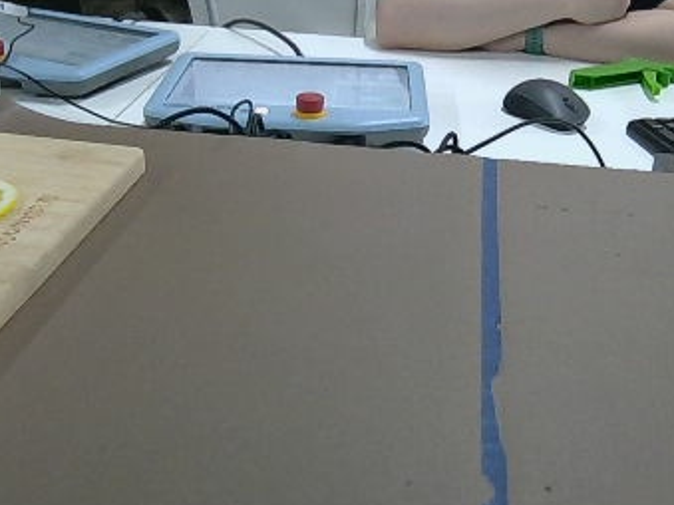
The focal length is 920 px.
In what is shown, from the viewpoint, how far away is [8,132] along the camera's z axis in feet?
2.05

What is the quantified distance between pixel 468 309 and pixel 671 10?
2.255 feet

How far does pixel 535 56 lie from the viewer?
3.451 feet

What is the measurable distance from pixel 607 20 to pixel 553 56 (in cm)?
7.1

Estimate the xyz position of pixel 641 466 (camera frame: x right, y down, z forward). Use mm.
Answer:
(125, 87, 378)

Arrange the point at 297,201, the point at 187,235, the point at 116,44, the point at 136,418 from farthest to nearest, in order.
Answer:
1. the point at 116,44
2. the point at 297,201
3. the point at 187,235
4. the point at 136,418

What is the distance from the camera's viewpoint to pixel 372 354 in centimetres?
43.3

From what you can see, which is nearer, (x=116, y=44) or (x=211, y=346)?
(x=211, y=346)

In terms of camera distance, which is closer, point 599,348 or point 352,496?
point 352,496

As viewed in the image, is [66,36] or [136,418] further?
[66,36]

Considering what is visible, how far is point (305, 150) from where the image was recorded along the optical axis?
61.2 cm

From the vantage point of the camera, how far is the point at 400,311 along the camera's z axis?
46.3cm

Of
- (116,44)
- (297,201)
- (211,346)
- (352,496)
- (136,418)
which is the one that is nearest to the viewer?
(352,496)

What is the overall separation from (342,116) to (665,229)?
1.144ft

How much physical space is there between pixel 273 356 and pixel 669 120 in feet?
1.80

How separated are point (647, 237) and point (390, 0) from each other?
59.1 cm

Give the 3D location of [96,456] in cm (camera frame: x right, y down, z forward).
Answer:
(-9.5, 8.0, 37.3)

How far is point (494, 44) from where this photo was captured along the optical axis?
1.06 meters

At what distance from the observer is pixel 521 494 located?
1.194 feet

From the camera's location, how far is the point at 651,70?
0.99 metres

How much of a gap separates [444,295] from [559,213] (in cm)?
12.0

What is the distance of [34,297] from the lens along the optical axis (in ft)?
1.52

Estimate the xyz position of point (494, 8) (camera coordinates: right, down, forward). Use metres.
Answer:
(0.177, -0.274, 1.016)
